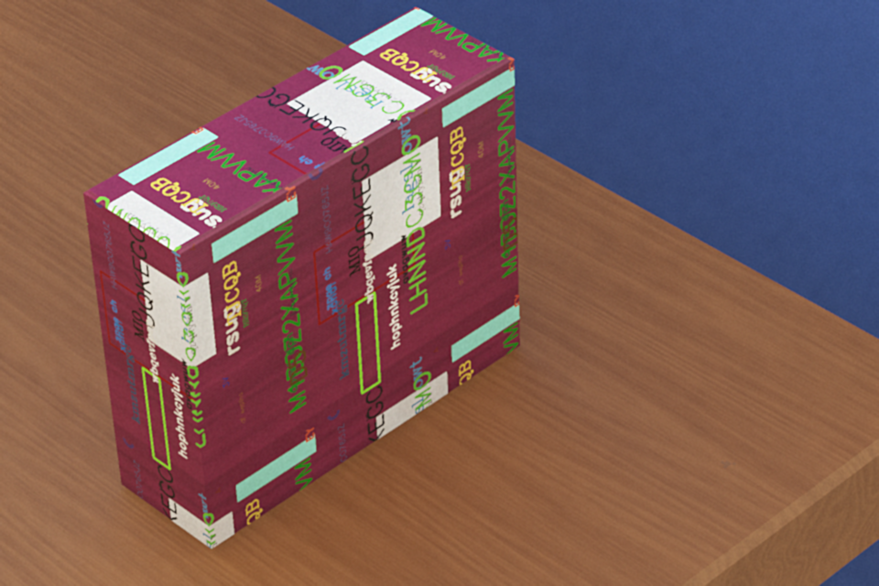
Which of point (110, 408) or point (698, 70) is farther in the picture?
point (698, 70)

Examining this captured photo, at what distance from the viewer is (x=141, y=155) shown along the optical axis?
0.720m

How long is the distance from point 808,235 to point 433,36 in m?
0.168

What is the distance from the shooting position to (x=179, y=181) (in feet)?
1.904

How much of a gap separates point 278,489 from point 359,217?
2.40 inches

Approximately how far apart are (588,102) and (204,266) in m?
0.241

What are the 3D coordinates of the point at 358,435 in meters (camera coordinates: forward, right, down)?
(0.629, -0.017, 0.030)

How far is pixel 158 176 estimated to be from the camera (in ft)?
1.909

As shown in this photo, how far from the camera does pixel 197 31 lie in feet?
2.500

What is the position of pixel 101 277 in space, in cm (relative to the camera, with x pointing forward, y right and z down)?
(59.0, -6.6, -0.3)

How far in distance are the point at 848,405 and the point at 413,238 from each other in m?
0.102

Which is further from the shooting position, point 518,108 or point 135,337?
point 518,108

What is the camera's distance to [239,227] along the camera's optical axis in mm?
572

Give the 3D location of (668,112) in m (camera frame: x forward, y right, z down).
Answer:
(0.769, 0.059, -0.046)

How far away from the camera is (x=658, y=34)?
29.84 inches

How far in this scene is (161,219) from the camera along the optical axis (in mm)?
571

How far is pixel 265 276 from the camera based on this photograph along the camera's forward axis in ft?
1.917

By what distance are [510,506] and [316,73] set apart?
0.097 m

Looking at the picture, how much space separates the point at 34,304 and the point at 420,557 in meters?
0.122

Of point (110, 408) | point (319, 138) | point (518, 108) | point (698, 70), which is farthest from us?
point (518, 108)

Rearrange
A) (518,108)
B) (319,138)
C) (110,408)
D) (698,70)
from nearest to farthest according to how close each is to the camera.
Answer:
(319,138) < (110,408) < (698,70) < (518,108)

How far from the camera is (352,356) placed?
0.615m

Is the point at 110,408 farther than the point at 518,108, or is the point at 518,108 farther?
the point at 518,108
